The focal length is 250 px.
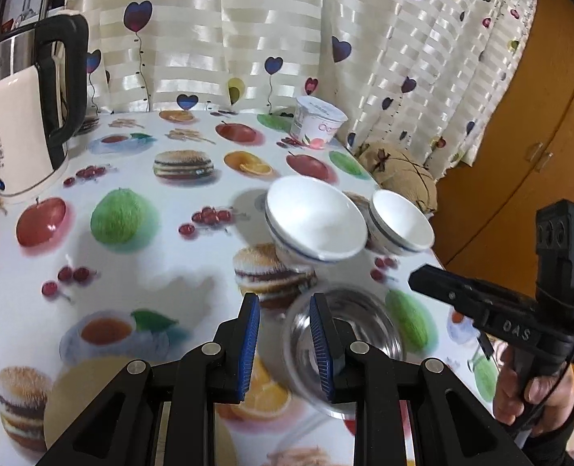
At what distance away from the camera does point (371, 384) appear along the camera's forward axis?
60mm

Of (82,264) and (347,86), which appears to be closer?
(82,264)

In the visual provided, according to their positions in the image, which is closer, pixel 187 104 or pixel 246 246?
pixel 246 246

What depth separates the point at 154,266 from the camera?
8.91 inches

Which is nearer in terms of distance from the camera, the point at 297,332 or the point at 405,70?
the point at 297,332

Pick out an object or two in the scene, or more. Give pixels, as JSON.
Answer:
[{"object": "kettle", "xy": [20, 128]}]

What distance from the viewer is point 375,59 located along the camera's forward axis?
16.38 inches

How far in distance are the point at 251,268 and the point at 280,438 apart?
17.7 cm

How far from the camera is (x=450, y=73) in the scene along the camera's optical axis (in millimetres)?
603

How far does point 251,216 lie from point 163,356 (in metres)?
0.200

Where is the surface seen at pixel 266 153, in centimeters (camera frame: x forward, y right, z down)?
(43.7, -3.6, -14.4)

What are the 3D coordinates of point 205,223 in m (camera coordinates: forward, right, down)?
(0.286, -0.097, -0.012)

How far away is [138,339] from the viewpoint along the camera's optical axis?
174mm

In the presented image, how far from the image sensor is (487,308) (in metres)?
0.111

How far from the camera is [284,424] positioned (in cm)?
16.8

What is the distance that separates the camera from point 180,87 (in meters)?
0.412

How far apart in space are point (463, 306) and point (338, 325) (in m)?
0.112

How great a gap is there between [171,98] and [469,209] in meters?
1.122
